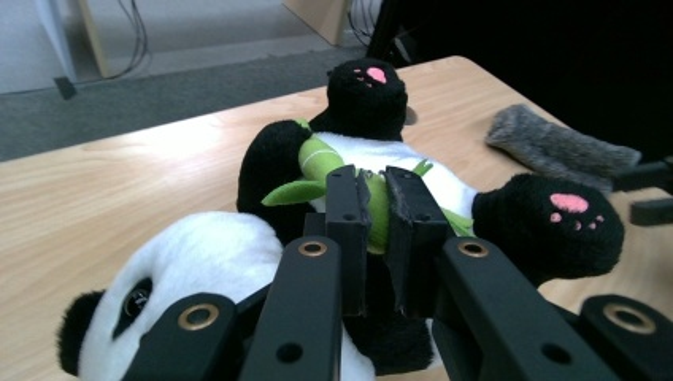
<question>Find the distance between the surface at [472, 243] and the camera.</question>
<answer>7.5 cm.</answer>
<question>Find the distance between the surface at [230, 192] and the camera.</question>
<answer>30.8 cm.</answer>
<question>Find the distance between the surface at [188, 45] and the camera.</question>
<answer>160.5 cm.</answer>
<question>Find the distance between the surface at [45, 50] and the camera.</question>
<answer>136.0 cm.</answer>
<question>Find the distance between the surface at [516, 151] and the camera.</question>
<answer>42.1 cm.</answer>
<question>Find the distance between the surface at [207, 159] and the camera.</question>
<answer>32.8 cm.</answer>
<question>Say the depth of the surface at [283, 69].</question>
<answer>168.1 cm.</answer>
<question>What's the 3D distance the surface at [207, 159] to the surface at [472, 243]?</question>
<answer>29.8 cm.</answer>
